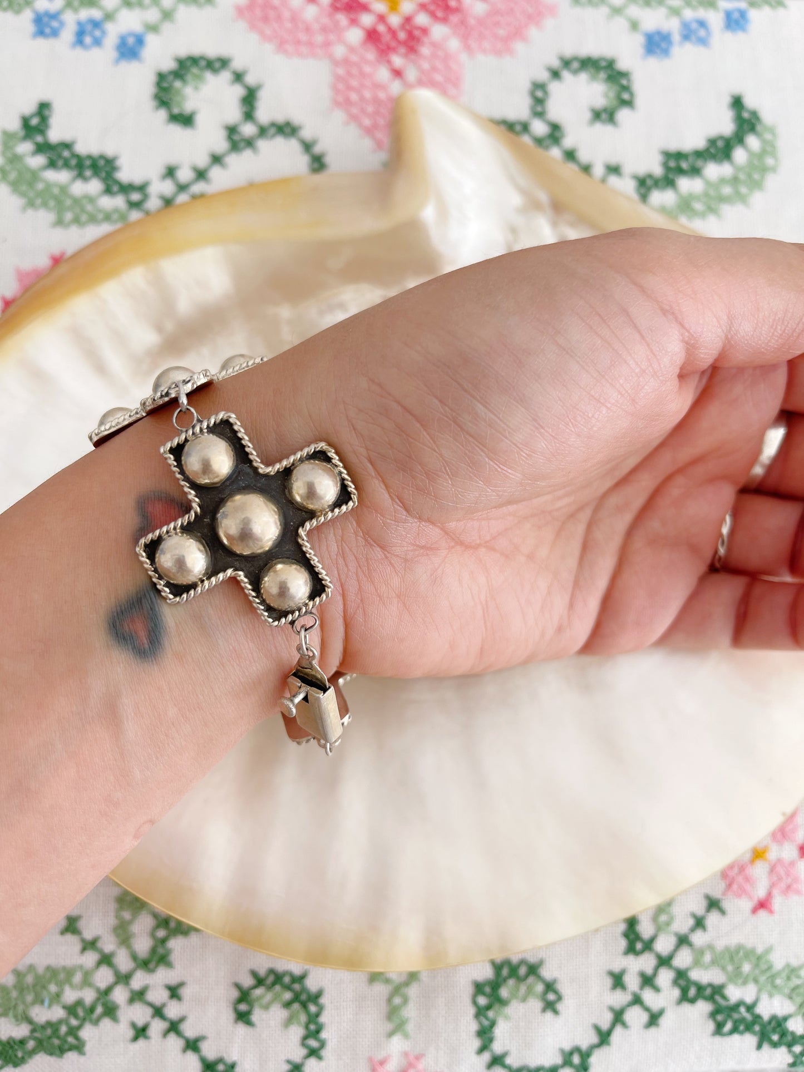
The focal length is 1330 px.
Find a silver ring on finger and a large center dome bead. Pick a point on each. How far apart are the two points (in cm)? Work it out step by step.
Silver ring on finger: pixel (768, 451), depth ~ 27.4 cm
Large center dome bead: pixel (248, 522), depth ~ 20.5 cm
Gap in the image plane ~ 10.1 cm
Depth gap = 27.4 - 20.5 = 6.9 cm
Distance = sqrt(gap in the image plane**2 + depth gap**2) = sqrt(10.1**2 + 6.9**2) = 12.2 cm
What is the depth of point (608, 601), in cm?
26.9
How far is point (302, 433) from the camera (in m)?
0.222
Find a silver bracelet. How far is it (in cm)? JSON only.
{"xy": [247, 530], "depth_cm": 20.6}
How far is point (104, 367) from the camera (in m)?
0.265
